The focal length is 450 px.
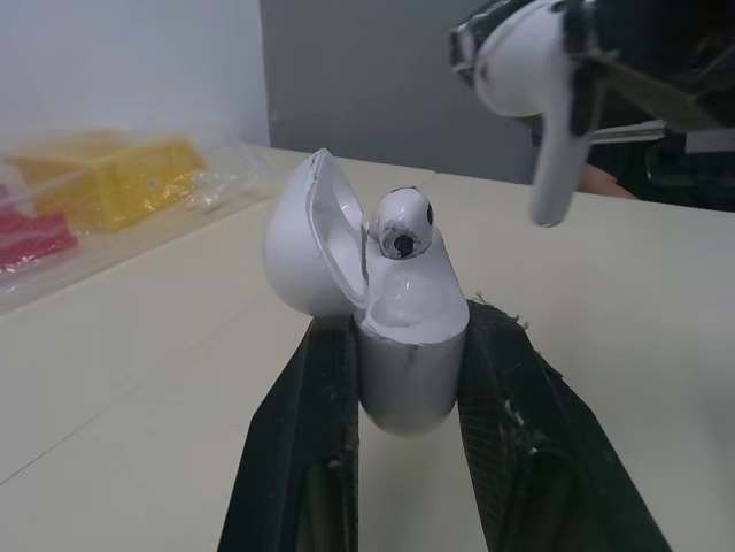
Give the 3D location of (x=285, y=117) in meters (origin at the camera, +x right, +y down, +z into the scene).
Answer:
(-0.154, -0.302, 0.857)

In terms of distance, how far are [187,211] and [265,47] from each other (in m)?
0.464

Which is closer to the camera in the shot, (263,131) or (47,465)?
(47,465)

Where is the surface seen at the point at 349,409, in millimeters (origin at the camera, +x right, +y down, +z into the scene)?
(-2, 19, 64)

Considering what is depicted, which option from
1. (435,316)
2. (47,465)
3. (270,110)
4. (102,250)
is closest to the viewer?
(435,316)

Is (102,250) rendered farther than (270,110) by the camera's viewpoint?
No

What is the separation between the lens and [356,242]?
0.272ft

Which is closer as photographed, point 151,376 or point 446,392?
point 446,392

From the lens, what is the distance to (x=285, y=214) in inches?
3.01

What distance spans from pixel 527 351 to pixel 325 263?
0.035m

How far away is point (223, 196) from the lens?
55.0cm

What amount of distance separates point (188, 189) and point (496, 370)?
54.9 centimetres

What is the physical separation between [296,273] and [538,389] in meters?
0.041

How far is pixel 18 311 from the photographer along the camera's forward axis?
0.333 metres

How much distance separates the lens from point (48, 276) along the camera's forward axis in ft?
1.246

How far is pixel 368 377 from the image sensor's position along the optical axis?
78mm

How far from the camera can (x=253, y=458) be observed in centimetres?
6.1

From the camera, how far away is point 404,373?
0.074 meters

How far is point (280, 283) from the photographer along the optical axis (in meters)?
0.077

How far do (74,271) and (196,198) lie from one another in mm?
182

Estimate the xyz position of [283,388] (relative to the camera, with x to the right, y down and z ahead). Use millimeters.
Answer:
(-12, 17, 67)

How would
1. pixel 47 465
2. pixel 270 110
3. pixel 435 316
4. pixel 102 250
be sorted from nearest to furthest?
pixel 435 316
pixel 47 465
pixel 102 250
pixel 270 110

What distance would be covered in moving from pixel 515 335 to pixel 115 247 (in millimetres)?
447
